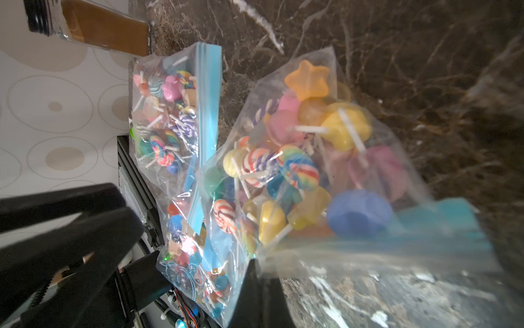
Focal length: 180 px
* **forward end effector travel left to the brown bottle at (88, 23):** 17.4 cm
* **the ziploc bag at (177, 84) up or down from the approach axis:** Up
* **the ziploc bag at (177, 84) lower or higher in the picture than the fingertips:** Higher
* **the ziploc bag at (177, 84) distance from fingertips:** 16.0 cm
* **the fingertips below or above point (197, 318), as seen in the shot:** Above
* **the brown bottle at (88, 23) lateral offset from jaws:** Left by 18.8 cm
